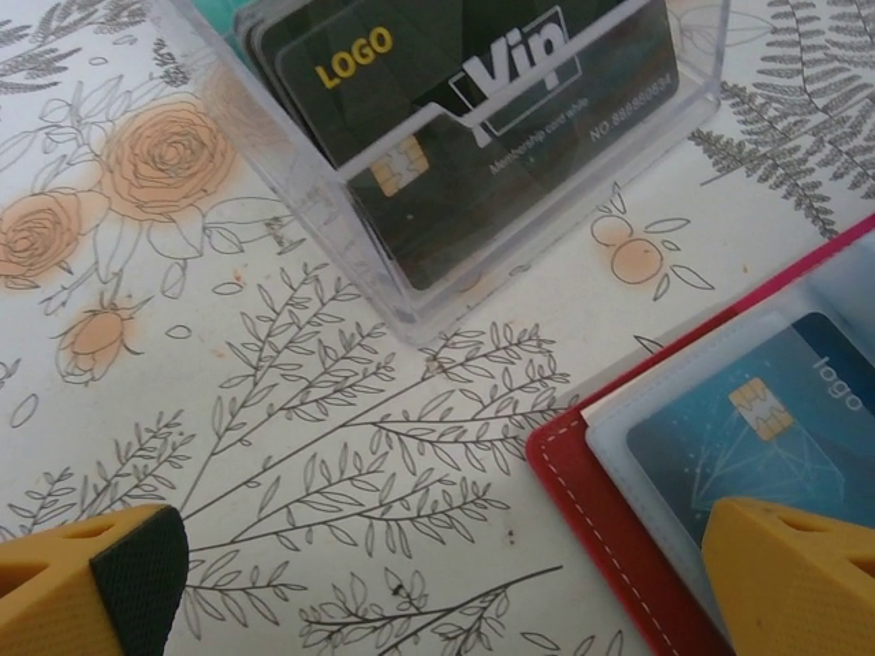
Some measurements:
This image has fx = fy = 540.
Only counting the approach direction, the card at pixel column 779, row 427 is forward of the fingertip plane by 1.8cm.
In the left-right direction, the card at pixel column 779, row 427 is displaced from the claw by 6.7cm right.
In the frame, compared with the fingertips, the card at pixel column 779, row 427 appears higher.
